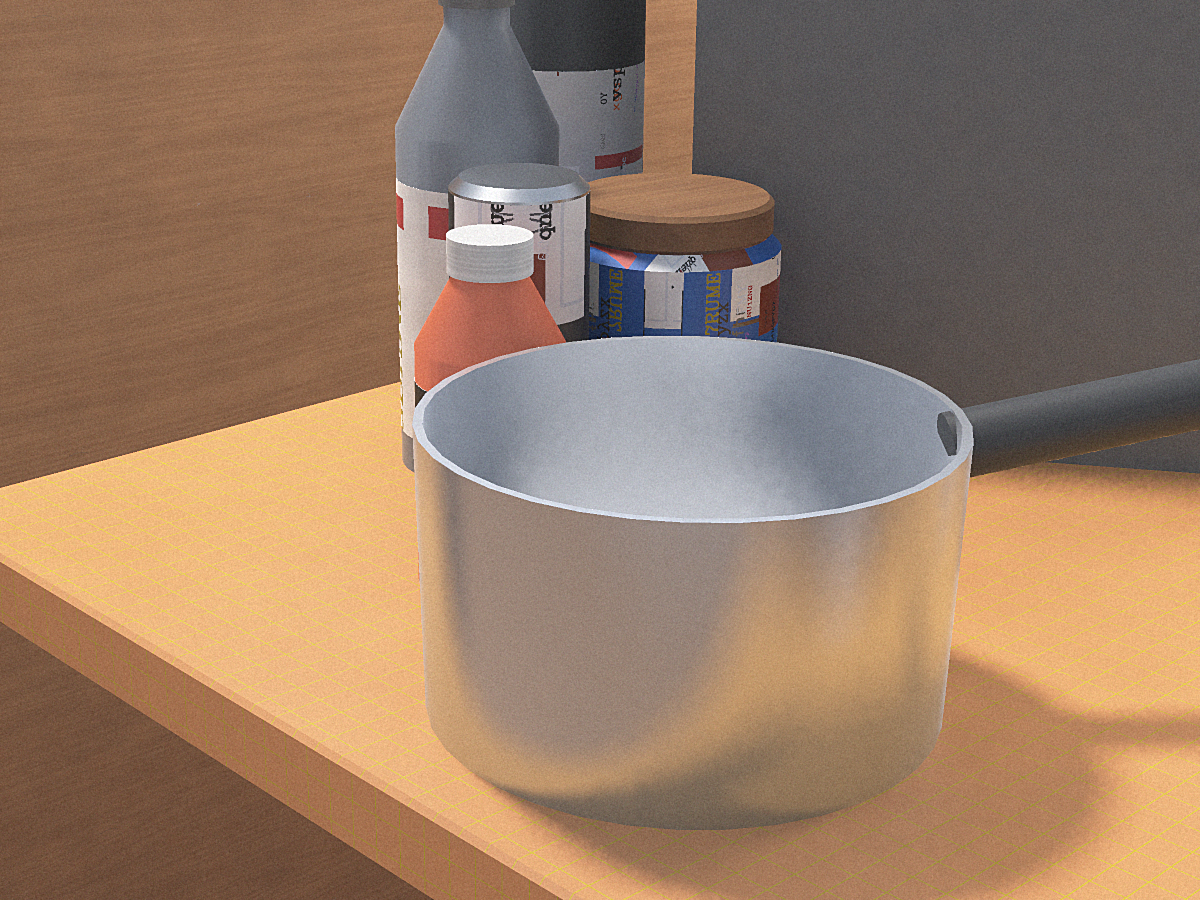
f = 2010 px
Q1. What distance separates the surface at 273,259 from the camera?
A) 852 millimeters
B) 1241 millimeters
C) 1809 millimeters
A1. B) 1241 millimeters

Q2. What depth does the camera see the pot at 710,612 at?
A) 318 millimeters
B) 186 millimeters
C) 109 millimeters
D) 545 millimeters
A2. D) 545 millimeters

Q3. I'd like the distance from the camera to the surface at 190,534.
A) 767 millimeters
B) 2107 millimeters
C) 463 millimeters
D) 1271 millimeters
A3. A) 767 millimeters

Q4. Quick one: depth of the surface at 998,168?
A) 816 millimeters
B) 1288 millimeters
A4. A) 816 millimeters

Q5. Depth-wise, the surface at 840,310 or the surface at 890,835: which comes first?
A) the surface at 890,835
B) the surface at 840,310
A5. A) the surface at 890,835

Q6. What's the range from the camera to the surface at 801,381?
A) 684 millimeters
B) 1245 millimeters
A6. A) 684 millimeters

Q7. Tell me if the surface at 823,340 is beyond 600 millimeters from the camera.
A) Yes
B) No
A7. A) Yes

